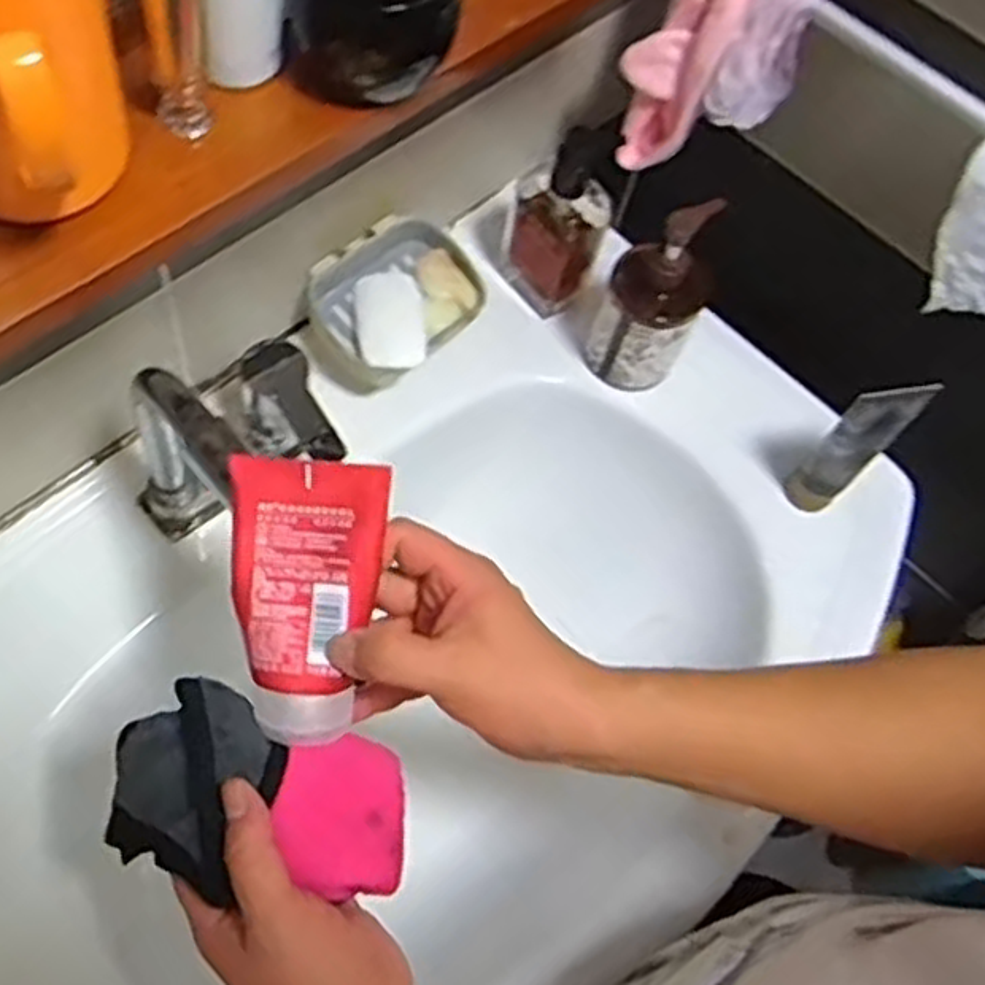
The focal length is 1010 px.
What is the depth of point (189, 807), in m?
0.461
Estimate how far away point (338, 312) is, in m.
0.714
